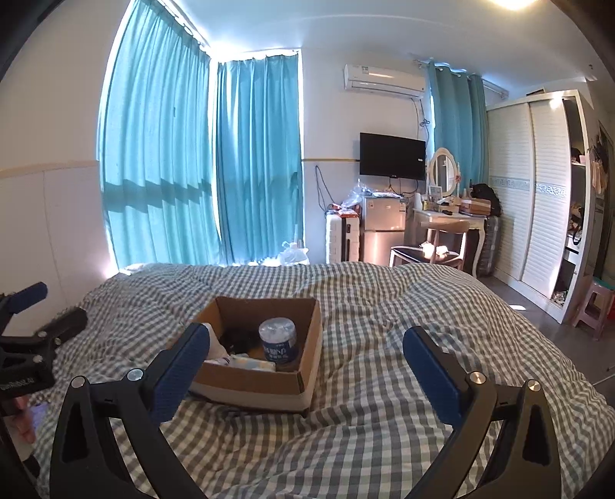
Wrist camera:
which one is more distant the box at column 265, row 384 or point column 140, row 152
Point column 140, row 152
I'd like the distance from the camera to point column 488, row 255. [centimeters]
207.9 centimeters
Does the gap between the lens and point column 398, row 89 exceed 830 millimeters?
Yep
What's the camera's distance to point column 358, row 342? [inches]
17.1 inches
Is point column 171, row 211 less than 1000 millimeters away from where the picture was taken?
Nope
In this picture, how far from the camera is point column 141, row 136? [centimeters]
103.9 centimeters
